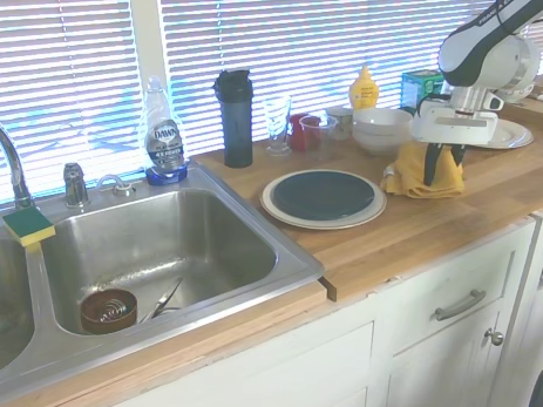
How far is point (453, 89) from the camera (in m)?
0.911
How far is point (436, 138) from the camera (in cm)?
93.7
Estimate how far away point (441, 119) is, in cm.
92.5
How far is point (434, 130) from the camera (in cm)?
92.7
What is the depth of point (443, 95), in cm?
92.4
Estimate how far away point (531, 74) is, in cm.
80.3
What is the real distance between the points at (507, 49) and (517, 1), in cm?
10.5
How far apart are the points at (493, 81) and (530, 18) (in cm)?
13.4
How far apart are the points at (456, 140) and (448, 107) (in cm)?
8.0
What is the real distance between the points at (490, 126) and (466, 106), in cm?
11.1
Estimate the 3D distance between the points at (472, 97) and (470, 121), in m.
0.071
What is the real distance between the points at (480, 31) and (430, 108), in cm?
18.8
